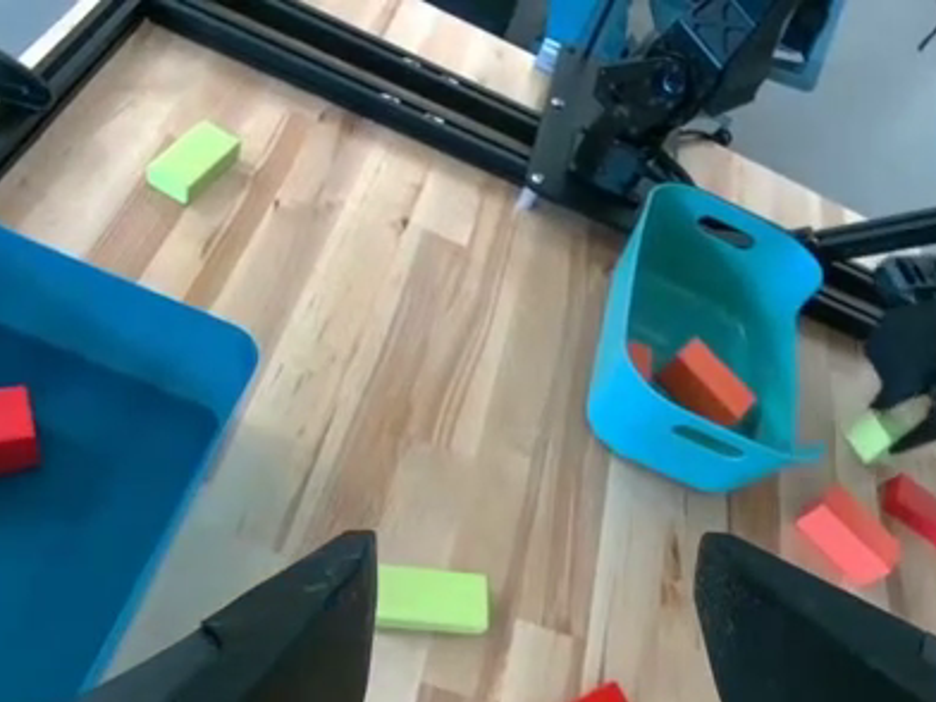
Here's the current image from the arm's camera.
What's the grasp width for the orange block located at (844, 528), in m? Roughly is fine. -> 0.04 metres.
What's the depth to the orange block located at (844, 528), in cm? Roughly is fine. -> 52 centimetres.
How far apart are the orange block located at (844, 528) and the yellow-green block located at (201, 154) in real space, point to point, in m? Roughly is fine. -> 0.49 metres.
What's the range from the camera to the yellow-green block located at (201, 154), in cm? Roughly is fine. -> 50 centimetres.
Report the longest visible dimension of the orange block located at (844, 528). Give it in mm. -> 63 millimetres.
